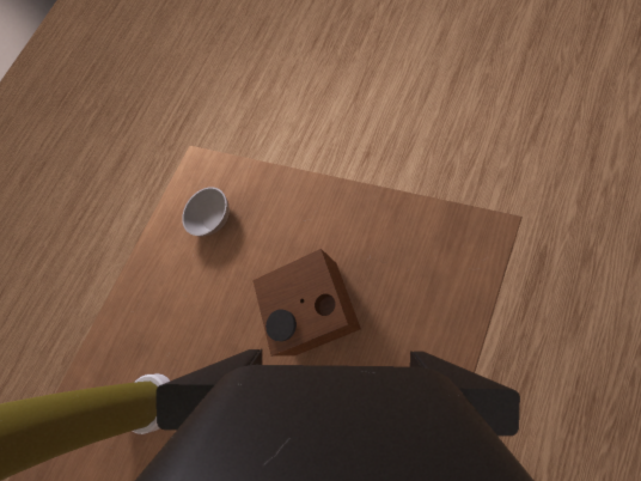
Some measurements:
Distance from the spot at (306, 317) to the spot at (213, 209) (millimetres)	337 millimeters
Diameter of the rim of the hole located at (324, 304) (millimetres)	29 millimeters
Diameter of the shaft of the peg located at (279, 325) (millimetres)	41 millimeters
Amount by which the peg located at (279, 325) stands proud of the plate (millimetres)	8 millimeters
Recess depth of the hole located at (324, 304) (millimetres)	19 millimeters
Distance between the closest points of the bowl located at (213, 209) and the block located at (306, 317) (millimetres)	161 millimeters
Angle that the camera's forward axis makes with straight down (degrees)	29 deg
